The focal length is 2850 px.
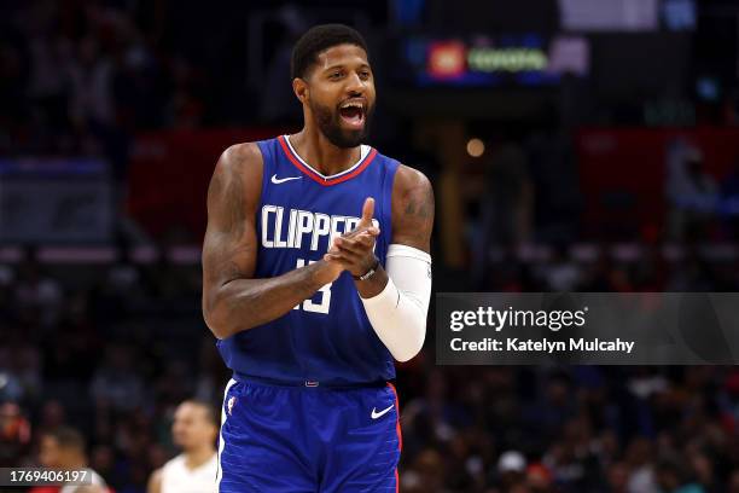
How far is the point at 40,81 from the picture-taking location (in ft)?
120

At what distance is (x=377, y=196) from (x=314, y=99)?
37 centimetres

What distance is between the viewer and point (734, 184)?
3102 cm

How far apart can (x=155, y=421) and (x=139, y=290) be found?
19.3 ft

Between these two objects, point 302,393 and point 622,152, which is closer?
point 302,393

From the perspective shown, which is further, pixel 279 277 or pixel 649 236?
pixel 649 236

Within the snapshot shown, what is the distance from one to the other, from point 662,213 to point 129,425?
835cm

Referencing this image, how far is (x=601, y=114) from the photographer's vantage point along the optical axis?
3553 centimetres

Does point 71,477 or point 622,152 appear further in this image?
point 622,152

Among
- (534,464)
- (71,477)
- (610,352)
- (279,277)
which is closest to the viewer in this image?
(279,277)

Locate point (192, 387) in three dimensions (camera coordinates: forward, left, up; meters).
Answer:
(27.56, 1.71, -1.36)

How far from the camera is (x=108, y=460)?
81.0ft

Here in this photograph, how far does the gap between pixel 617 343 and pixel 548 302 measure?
28 centimetres

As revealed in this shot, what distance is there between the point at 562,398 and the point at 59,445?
9.49m

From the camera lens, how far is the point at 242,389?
8586mm

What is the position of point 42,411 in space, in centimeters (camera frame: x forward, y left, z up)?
(2722, 312, -158)

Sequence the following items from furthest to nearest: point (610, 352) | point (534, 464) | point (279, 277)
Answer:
point (534, 464)
point (610, 352)
point (279, 277)

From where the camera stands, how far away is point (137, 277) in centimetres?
3206

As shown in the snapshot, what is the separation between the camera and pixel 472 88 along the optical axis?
101ft

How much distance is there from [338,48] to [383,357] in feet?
3.15

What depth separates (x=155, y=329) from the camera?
31203mm

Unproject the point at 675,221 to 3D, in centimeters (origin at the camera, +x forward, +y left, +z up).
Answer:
(3152, -339, 27)

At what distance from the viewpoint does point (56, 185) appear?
32.1 m
